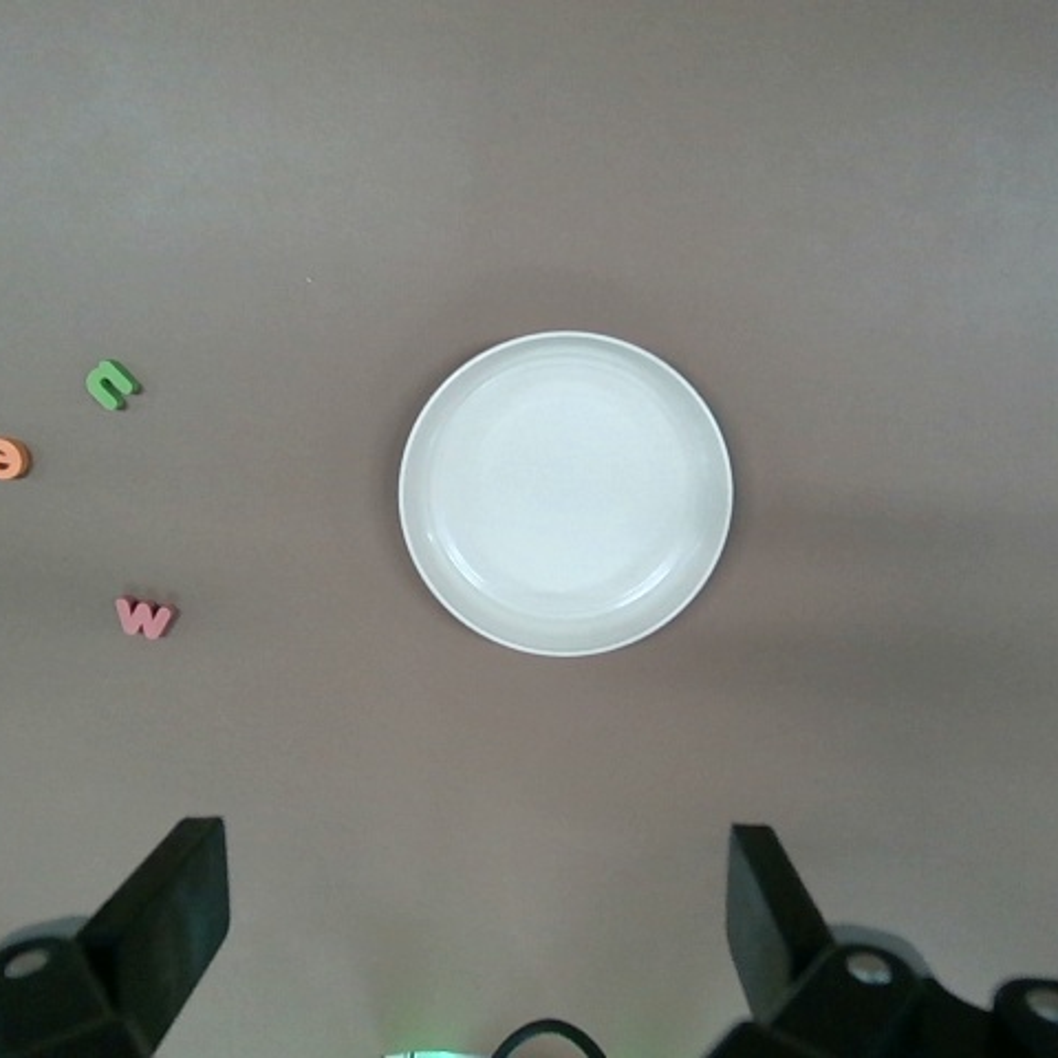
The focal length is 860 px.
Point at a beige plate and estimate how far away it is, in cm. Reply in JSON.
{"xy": [567, 492], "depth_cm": 52.8}
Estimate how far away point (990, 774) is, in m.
0.58
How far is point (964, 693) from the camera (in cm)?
56.3
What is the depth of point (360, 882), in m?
0.61
